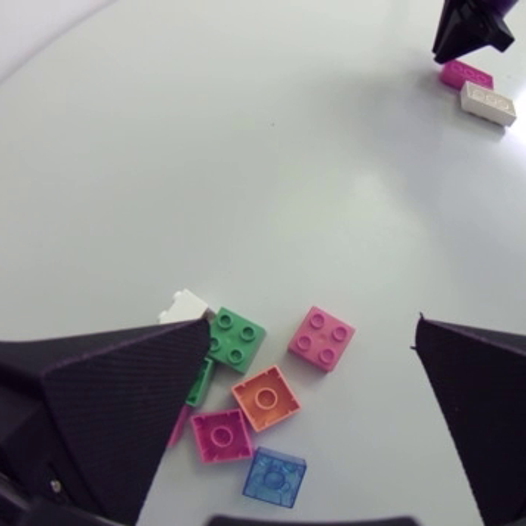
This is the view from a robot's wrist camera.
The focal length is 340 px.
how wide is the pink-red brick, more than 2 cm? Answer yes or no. Yes
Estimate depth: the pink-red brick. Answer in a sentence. It's roughly 19.9 cm from the lens.
